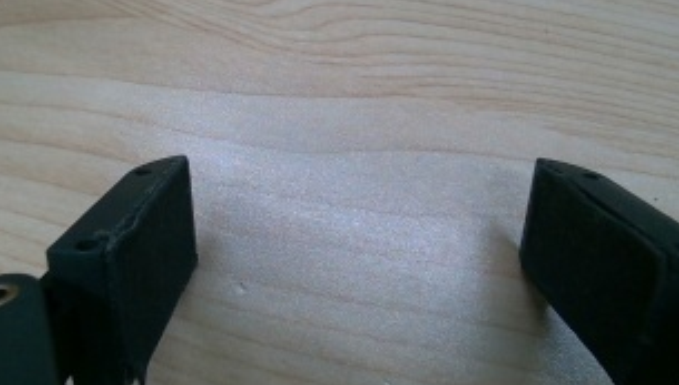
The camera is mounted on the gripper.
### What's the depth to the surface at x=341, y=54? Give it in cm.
about 12.9 centimeters

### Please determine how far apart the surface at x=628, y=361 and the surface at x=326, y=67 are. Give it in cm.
about 9.2 centimeters

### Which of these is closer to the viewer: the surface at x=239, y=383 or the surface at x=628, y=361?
the surface at x=628, y=361

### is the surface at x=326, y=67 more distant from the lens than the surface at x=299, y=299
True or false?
true

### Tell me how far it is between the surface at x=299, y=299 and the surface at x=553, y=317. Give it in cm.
about 5.2 centimeters

